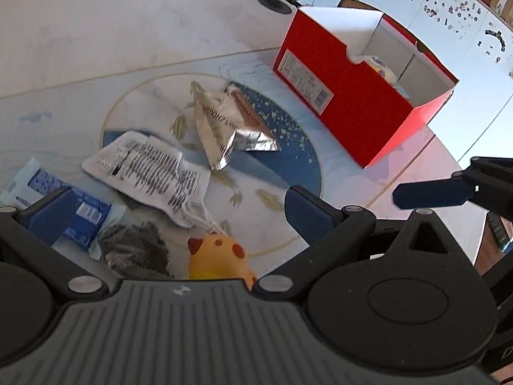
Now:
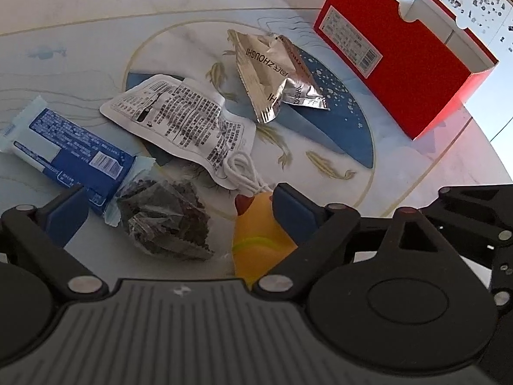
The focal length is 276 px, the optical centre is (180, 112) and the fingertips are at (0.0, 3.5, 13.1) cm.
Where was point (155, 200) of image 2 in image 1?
[125, 240]
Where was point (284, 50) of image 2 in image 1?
[234, 105]
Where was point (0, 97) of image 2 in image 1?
[1, 158]
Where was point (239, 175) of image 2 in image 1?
[194, 216]
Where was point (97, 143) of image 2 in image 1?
[81, 196]
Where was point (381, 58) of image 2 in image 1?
[332, 96]
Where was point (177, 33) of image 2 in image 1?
[146, 90]
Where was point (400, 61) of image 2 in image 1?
[348, 98]
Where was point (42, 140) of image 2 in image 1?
[38, 194]
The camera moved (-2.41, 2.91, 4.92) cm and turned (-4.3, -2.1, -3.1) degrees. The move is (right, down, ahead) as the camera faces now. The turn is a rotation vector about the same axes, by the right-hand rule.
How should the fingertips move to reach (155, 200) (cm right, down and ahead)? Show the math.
Match in image 1: (125, 240)
Lens distortion: too large to triangulate
Depth by eye ≈ 14.0 cm
Right of the camera ≈ -1.3 cm
Down from the camera ≈ 4.7 cm
From the fingertips = (right, down, depth) − fingertips = (-1.3, 4.7, 14.0) − (0.0, 3.5, 13.1) = (-1.3, 1.2, 0.9) cm
If I closed now, would that point be between the fingertips? maybe
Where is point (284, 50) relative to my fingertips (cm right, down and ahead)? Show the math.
Match in image 1: (234, 105)
Lens distortion: too large to triangulate
Depth by eye ≈ 22.9 cm
Right of the camera ≈ 9.2 cm
Down from the camera ≈ -5.5 cm
From the fingertips = (right, down, depth) − fingertips = (9.2, -5.5, 22.9) − (0.0, 3.5, 13.1) = (9.2, -9.0, 9.8) cm
If I closed now, would that point be between the fingertips? no
